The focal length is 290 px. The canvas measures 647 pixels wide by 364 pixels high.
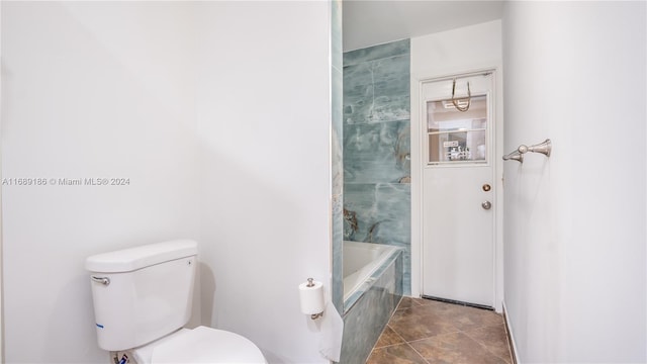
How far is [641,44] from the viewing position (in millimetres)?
470

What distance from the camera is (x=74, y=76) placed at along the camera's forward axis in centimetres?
120

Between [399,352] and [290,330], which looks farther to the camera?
[399,352]

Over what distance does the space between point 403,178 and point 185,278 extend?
1.95m

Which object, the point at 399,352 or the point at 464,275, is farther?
the point at 464,275

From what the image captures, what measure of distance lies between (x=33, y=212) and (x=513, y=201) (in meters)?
2.33

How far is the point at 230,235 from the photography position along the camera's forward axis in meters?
1.61

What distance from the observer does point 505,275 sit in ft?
7.14

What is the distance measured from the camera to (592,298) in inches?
24.7

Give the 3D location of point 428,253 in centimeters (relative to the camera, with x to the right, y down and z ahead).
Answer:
(95, 65, 263)

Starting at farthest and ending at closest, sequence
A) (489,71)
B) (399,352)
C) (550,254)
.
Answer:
1. (489,71)
2. (399,352)
3. (550,254)

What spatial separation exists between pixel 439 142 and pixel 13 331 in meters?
2.80

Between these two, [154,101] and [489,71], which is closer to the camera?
[154,101]

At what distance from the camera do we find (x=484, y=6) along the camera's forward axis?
83.7 inches

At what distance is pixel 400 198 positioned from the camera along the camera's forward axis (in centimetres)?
267

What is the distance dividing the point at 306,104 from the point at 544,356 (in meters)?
1.35

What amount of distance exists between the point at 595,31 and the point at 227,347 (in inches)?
59.3

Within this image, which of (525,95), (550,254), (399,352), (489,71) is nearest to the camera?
(550,254)

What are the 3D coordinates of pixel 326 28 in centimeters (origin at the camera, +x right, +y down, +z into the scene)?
(1, -71, 134)

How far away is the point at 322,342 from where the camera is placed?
1341mm

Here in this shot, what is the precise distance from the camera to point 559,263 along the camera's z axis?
0.83m

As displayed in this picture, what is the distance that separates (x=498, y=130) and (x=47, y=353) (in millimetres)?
2939

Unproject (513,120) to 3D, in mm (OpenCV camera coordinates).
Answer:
(1131, -365, 1733)
